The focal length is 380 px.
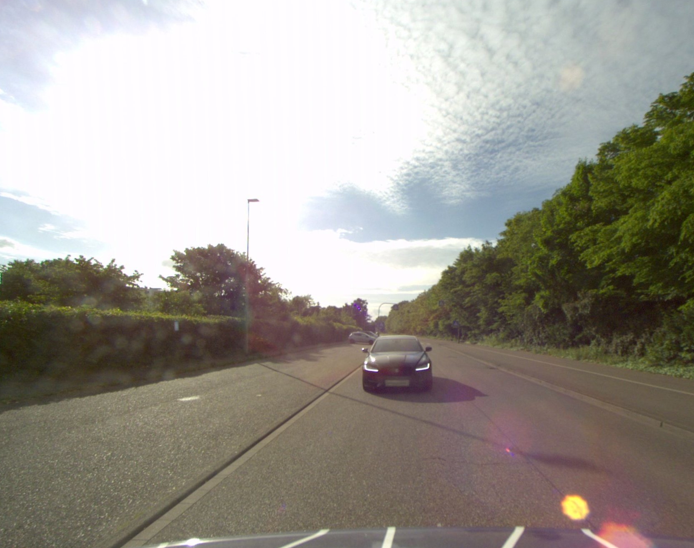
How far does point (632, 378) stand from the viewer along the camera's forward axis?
10.9 m

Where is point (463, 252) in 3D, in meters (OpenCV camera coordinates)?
(16.28, -2.92, 52.04)

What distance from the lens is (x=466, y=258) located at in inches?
2042

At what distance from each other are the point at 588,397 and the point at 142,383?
12.1m

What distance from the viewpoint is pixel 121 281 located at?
2753cm

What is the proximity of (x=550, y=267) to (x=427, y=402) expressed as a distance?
17.6 metres

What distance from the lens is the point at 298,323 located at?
107 ft

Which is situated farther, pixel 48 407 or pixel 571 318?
pixel 571 318

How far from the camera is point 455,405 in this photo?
769cm

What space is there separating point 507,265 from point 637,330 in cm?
2557

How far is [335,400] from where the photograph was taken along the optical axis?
367 inches

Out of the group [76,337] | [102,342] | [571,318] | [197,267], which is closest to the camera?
[76,337]

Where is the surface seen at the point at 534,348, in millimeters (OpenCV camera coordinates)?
(12829, 5011, 23965)

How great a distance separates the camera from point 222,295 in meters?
37.0

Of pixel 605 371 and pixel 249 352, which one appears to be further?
pixel 249 352

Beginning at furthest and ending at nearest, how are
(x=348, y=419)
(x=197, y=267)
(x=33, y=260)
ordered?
1. (x=33, y=260)
2. (x=197, y=267)
3. (x=348, y=419)

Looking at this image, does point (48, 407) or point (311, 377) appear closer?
point (48, 407)

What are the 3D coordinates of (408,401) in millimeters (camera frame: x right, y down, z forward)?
(1438, 2954, 8347)

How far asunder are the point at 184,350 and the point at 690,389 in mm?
17754

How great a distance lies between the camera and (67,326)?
11.3m

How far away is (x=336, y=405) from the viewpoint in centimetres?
859

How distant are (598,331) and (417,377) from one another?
13.9m

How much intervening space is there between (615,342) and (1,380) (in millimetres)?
21267
